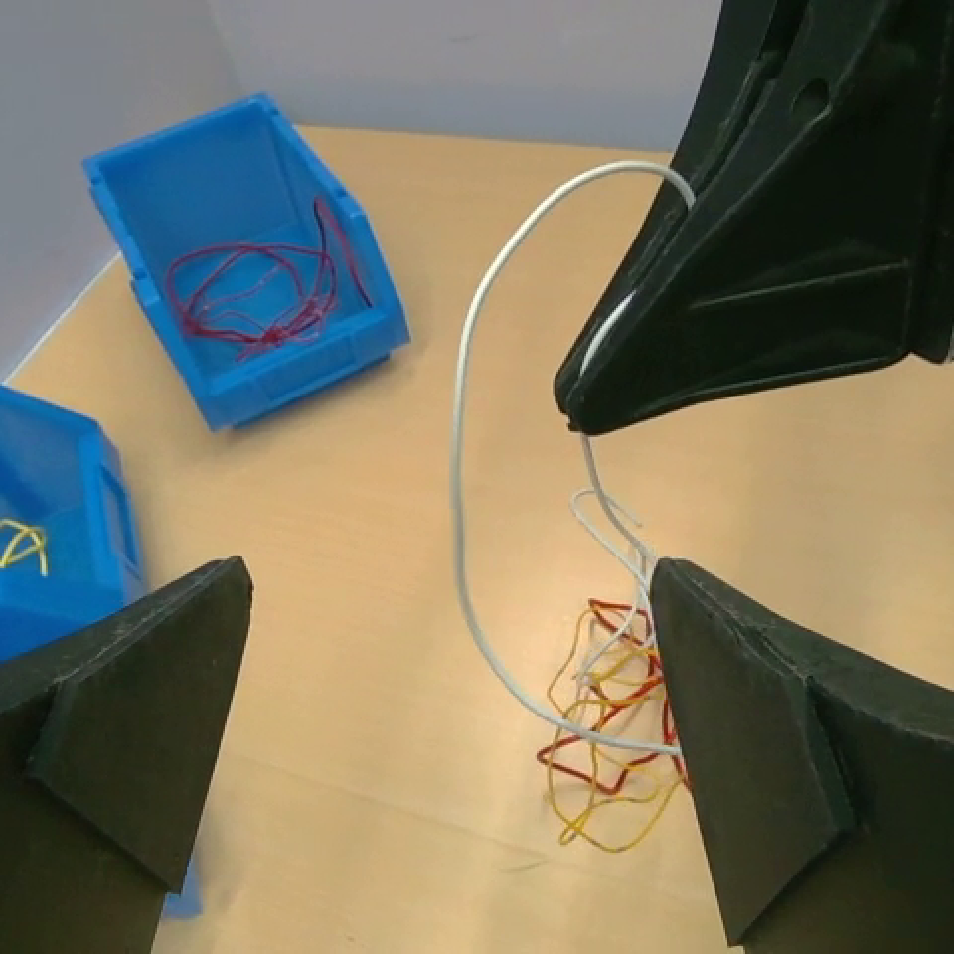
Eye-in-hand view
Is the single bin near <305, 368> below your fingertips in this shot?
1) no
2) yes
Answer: 1
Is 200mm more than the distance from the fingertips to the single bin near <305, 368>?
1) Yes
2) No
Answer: 2
